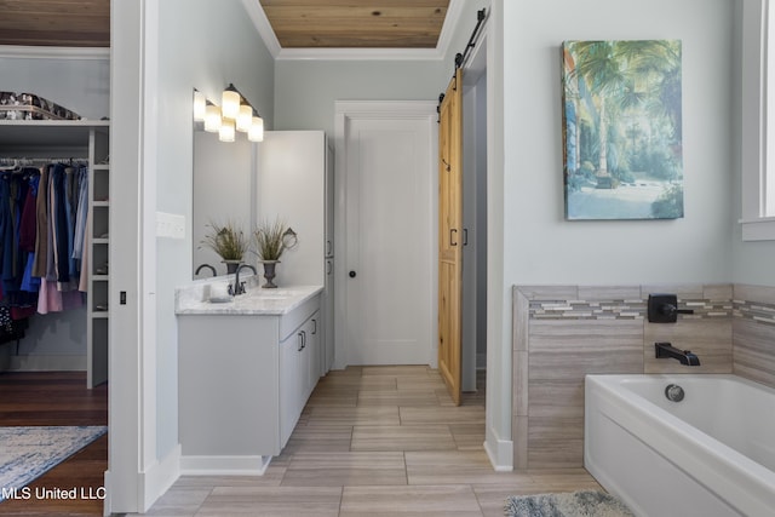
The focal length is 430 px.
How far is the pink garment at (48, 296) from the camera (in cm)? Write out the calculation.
Edges: (43, 277), (43, 314)
Actual size ≈ 28.1 cm
Size in the image = 314 − 277 = 37 px
Depth = focal length × actual size ÷ size in the image = 430 × 28.1 ÷ 37 = 326.6 cm
